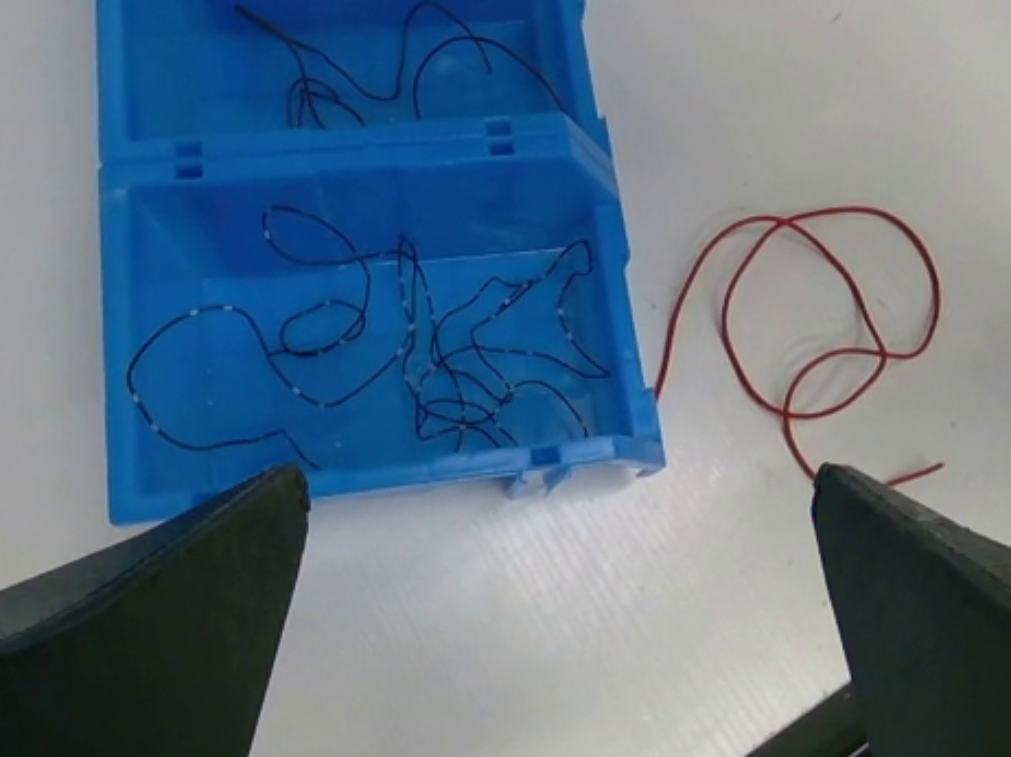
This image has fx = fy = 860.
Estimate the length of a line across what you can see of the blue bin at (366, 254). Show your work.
Real size: about 23.1 cm
Opposite edges: (100, 184), (612, 165)
Size in pixels = sqrt((612 - 100)^2 + (184 - 165)^2) = 512 px
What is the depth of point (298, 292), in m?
0.463
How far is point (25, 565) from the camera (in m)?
0.417
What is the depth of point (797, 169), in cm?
53.2
